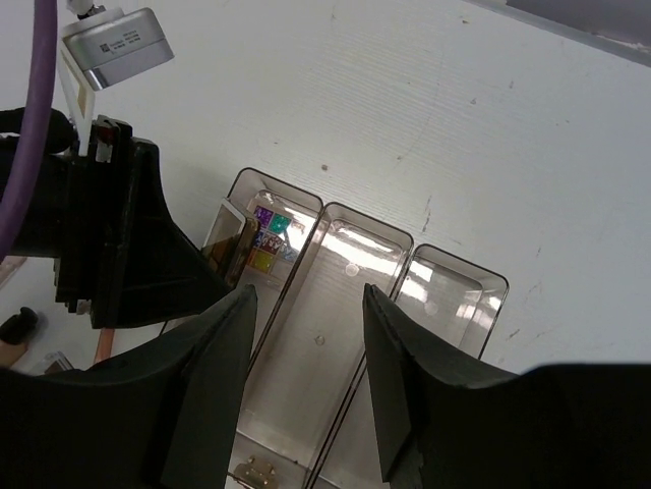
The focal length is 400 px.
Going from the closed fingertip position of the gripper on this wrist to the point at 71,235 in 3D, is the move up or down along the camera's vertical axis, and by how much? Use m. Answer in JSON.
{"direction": "up", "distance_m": 0.024}

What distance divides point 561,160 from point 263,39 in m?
0.322

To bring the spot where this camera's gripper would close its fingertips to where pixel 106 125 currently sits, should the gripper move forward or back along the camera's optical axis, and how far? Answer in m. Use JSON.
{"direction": "forward", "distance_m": 0.045}

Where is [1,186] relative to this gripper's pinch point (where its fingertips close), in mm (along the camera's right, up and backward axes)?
(-140, 45, -28)

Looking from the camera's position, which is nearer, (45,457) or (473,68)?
(45,457)

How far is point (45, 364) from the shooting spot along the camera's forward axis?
1.268 ft

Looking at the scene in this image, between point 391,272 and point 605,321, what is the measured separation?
0.647ft

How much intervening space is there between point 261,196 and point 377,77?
0.167 meters

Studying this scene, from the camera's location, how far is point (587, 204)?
37.0 centimetres

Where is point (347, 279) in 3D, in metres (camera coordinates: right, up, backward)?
(0.020, -0.027, -0.377)

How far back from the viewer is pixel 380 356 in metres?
0.107

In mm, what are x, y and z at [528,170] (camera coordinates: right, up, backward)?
(193, 76, -377)

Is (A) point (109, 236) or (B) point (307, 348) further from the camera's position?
(B) point (307, 348)

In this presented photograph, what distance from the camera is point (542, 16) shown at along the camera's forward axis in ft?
1.304

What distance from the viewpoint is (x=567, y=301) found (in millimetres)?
360

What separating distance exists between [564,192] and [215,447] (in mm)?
387

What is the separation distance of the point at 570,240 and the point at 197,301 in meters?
0.332

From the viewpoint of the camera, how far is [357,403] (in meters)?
0.363

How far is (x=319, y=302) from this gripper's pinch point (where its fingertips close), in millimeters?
229

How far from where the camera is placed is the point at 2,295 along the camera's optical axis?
40.1cm

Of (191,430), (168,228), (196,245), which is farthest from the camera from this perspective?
(196,245)

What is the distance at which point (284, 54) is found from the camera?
1.344 ft

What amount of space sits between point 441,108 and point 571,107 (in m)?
0.124

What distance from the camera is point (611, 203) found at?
0.368 meters

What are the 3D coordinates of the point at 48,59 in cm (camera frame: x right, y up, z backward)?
(-8.8, 6.0, -12.5)

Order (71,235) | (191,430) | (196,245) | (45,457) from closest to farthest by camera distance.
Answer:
(45,457) < (191,430) < (71,235) < (196,245)

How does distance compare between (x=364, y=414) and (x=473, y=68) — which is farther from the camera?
(x=473, y=68)
